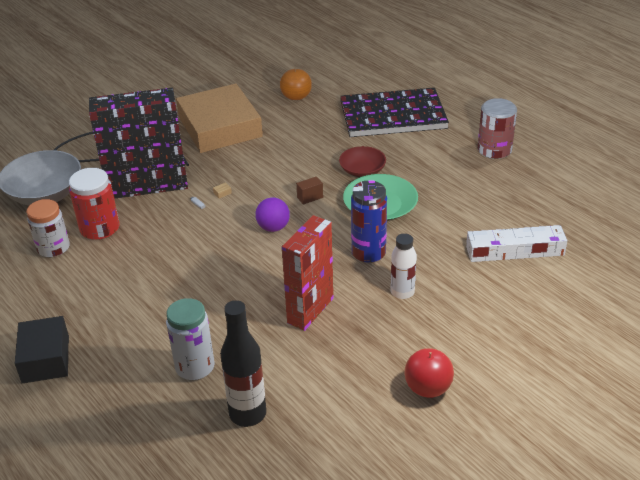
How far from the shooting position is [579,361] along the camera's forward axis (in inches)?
60.01

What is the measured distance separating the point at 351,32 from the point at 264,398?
127.6cm

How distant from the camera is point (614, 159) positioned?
1955 mm

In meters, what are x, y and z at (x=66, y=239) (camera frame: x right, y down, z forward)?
(-0.485, -0.001, 1.764)

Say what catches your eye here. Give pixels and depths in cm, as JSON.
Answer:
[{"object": "bowl", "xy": [39, 176], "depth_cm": 194.9}]

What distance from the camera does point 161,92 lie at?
5.944 ft

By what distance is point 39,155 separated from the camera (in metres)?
1.948

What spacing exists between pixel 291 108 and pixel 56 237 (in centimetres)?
66.6

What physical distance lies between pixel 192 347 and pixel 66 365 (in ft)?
0.765

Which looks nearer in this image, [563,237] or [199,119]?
[563,237]

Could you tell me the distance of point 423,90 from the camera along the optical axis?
2.159 metres

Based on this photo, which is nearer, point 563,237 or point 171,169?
point 563,237

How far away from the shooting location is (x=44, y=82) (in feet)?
7.449

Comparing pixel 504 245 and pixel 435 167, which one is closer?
pixel 504 245

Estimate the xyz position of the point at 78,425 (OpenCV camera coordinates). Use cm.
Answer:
(-38.1, 29.2, 145.3)

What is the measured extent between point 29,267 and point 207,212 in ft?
1.176

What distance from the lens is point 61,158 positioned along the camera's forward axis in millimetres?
1947

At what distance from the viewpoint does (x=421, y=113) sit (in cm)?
208.4
